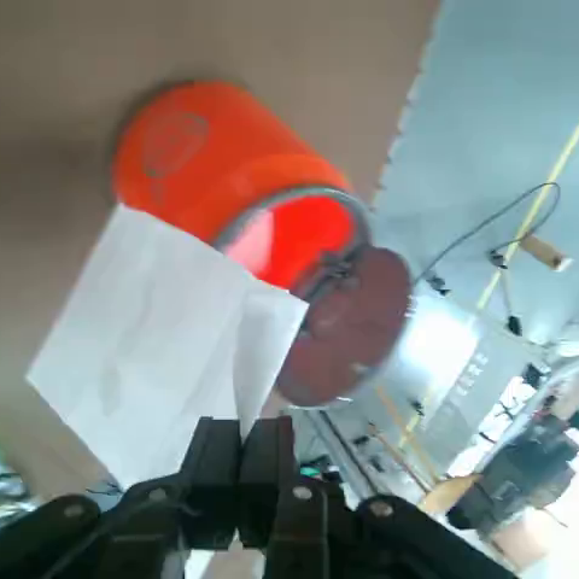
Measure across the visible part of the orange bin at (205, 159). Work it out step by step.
Actual size ≈ 23.2 cm
Opposite edges: (132, 118), (359, 243)
Apparent size = √((359 - 132)² + (243 - 118)²) = 259 px
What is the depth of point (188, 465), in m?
0.114
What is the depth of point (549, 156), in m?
2.197
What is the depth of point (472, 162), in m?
1.959
